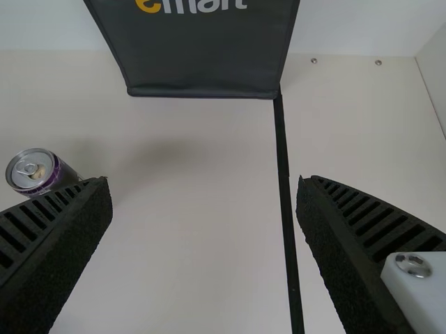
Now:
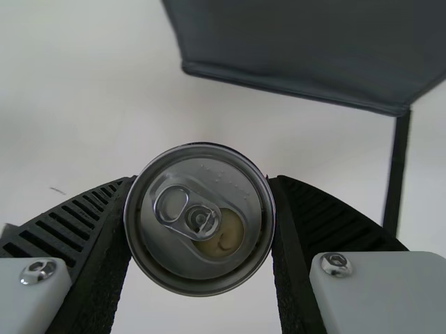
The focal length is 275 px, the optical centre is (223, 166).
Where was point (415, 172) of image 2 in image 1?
[291, 129]
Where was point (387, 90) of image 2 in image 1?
[259, 82]
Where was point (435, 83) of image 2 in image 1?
[281, 71]
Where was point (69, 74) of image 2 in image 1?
[44, 109]
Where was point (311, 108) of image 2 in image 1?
[218, 104]
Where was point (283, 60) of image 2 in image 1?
[191, 74]
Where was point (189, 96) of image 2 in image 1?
[135, 109]
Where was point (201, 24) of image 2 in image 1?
[135, 57]
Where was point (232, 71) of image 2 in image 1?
[162, 88]
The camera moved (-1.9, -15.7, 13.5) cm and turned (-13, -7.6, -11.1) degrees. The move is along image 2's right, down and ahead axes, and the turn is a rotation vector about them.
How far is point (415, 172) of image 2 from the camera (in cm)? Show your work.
Same point in image 1: (291, 129)
Lens distortion: small
Corrected for the turn = (291, 129) rotated by (13, 7.6, 11.1) degrees = (349, 79)
Shift in y = 79 - 172 = -93 px
Pixels from centre = 79 - 166 = -87 px
Depth = (focal length * move down - pixels from centre * move ahead) / shift = (275 * (-15.7) - (-87) * 13.5) / (-93) = (-4317.5 - (-1174.5)) / (-93) = -3143 / (-93) = 33.8 cm
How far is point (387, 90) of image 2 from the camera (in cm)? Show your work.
Same point in image 1: (259, 82)
Lens distortion: small
Corrected for the turn = (259, 82) rotated by (13, 7.6, 11.1) degrees = (327, 17)
Shift in y = 17 - 90 = -73 px
Pixels from centre = 17 - 166 = -149 px
Depth = (focal length * move down - pixels from centre * move ahead) / shift = (275 * (-15.7) - (-149) * 13.5) / (-73) = (-4317.5 - (-2011.5)) / (-73) = -2306 / (-73) = 31.6 cm
